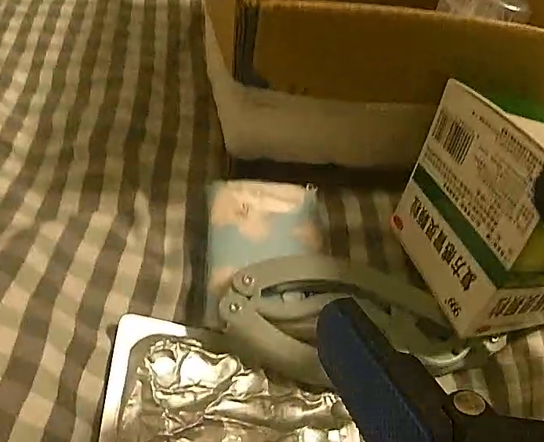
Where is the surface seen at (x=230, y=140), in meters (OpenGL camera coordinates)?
(-0.019, 0.038, -0.225)

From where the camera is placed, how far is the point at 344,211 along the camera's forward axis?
9.57 inches

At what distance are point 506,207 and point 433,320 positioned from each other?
55 millimetres

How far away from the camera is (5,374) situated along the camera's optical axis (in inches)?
4.75

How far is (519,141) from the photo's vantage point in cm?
15.7

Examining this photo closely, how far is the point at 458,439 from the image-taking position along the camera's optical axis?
72 millimetres

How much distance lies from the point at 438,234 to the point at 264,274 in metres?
0.08

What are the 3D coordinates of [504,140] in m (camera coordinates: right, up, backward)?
(0.088, 0.026, -0.163)

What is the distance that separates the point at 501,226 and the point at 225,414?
11.6cm

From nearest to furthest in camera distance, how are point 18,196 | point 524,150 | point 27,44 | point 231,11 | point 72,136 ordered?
1. point 524,150
2. point 231,11
3. point 18,196
4. point 72,136
5. point 27,44

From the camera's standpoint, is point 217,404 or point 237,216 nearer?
point 217,404

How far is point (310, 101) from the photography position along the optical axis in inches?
7.94

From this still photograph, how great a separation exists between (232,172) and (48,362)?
5.29 inches

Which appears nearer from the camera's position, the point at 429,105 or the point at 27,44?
the point at 429,105

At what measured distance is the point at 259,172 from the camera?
0.24m

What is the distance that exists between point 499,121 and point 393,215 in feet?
0.30

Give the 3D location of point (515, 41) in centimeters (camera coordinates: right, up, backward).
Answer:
(12.0, 7.5, -19.4)

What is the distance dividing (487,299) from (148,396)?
12.6 centimetres

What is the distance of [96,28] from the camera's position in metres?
0.30

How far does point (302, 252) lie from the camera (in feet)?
0.66

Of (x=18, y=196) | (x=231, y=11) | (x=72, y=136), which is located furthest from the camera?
(x=72, y=136)

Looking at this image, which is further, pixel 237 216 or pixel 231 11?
pixel 237 216

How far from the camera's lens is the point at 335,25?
17.4 cm
